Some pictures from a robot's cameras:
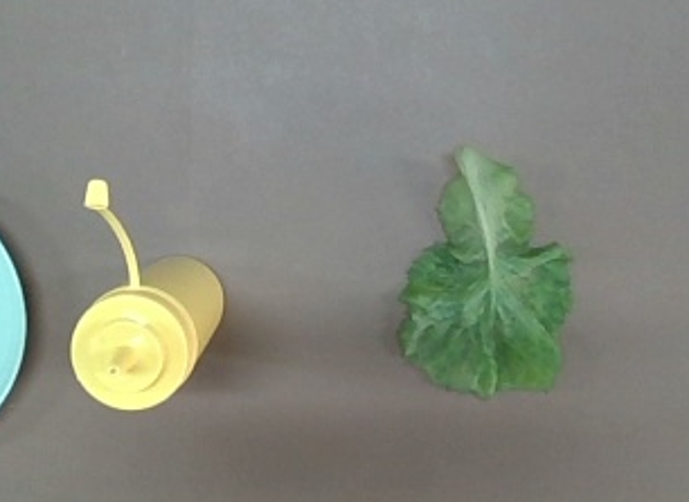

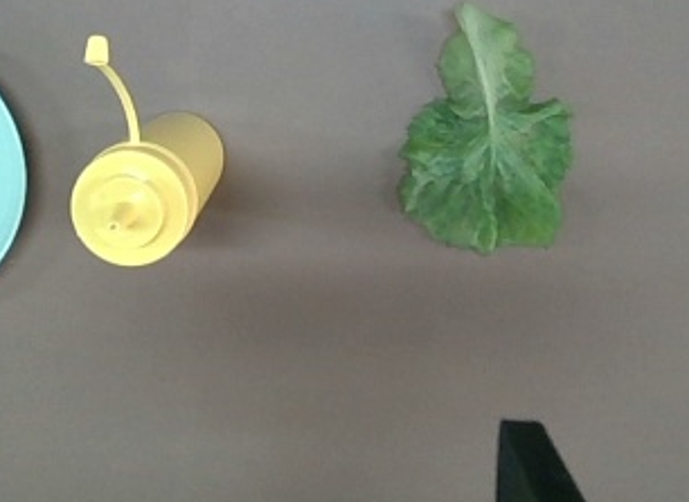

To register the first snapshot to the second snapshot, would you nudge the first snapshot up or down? Up.
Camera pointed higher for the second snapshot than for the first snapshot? No.
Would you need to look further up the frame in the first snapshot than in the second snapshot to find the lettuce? No.
